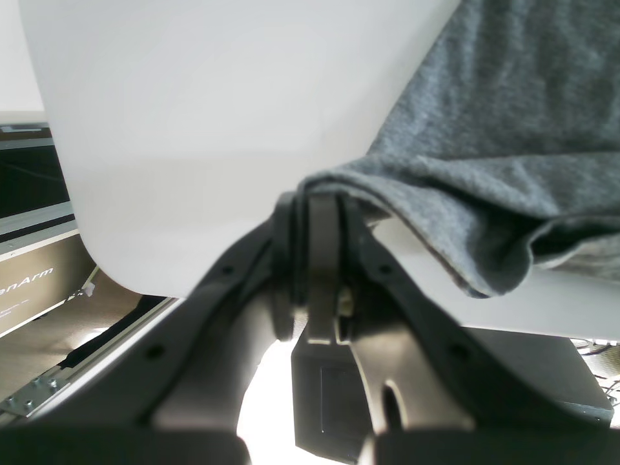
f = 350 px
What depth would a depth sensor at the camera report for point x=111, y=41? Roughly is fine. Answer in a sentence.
Point x=111, y=41 appears at a camera distance of 206 mm.
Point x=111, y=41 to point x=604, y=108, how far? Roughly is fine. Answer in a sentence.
Point x=111, y=41 and point x=604, y=108 sit about 252 mm from each other.
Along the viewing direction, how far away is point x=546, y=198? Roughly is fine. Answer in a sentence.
Along the camera's viewing axis, point x=546, y=198 is 136 mm out.
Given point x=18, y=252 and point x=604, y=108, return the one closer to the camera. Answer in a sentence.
From the camera's viewpoint, the closer of point x=18, y=252 and point x=604, y=108 is point x=604, y=108.
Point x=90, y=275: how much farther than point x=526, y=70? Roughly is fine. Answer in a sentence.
Measured from the camera, point x=90, y=275 sits behind point x=526, y=70 by 1314 mm.
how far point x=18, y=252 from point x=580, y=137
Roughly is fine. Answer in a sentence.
The direct distance between point x=18, y=252 and point x=580, y=137 works out to 1138 mm.
